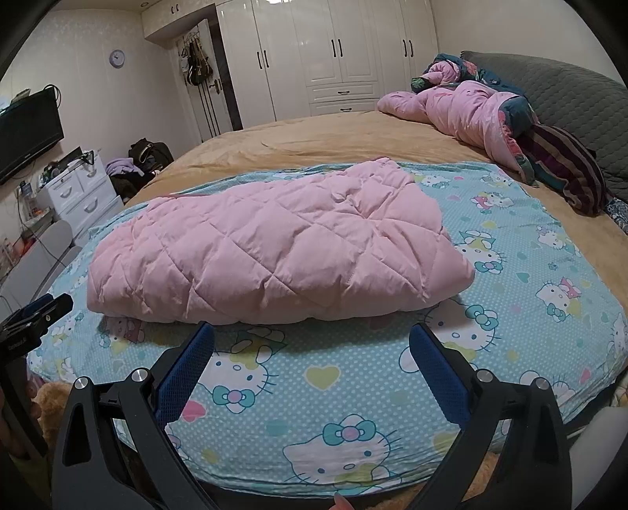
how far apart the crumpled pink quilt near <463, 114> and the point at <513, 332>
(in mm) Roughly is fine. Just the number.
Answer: 870
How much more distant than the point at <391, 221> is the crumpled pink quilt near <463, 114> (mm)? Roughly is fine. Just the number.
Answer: 402
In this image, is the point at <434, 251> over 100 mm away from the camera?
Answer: yep
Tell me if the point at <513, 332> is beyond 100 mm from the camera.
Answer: yep
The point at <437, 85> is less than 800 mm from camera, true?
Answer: nope
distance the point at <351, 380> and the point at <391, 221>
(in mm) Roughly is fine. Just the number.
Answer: 182
